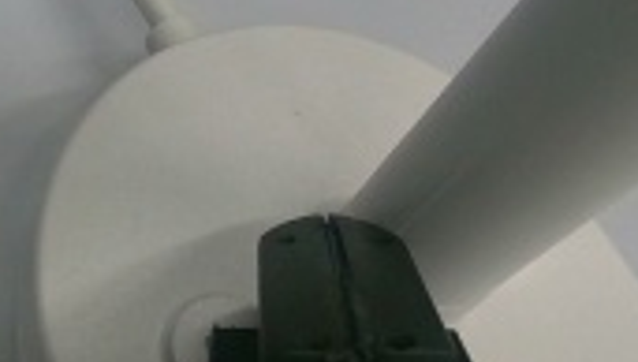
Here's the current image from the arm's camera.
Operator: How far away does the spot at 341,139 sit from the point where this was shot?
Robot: 134 mm.
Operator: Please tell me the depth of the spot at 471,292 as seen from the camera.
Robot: 93 mm.
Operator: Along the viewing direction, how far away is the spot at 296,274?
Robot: 86 mm.
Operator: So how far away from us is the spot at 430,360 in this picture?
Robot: 74 mm.
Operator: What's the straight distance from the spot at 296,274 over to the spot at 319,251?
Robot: 5 mm.
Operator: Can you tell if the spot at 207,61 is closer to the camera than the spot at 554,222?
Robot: No.
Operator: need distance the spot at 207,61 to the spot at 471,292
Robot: 62 mm.
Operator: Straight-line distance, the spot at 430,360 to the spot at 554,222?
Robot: 20 mm.
